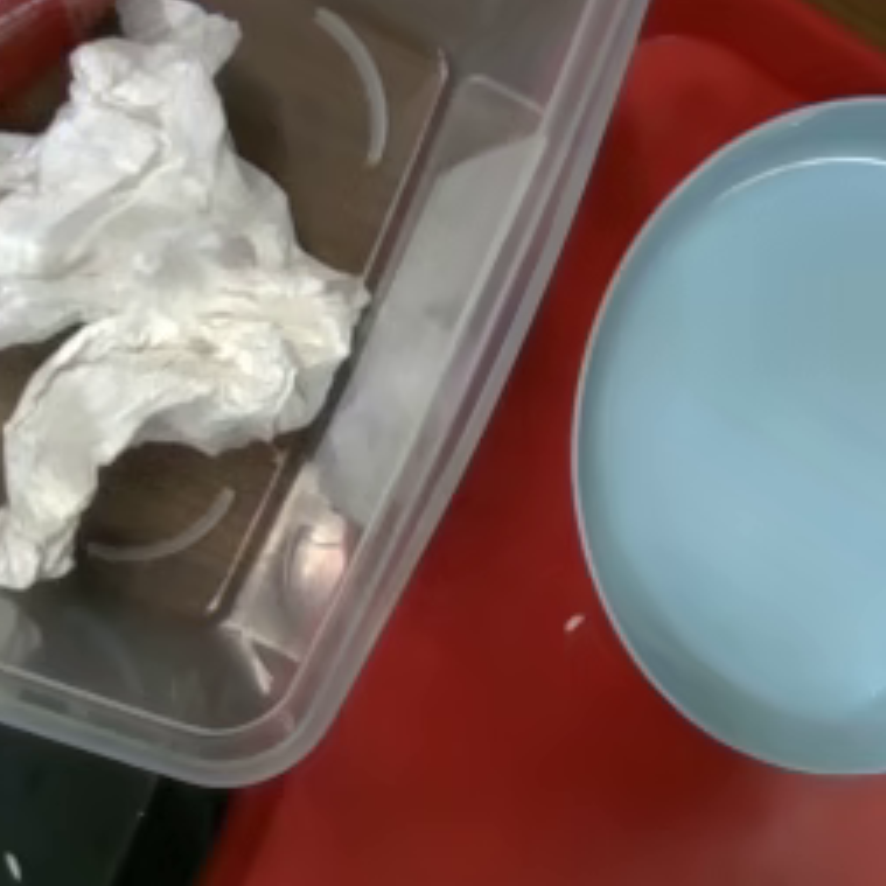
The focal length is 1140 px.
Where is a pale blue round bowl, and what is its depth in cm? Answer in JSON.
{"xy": [866, 390], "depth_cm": 32.9}
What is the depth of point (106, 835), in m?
0.285
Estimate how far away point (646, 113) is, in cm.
30.3
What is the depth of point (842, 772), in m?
0.322
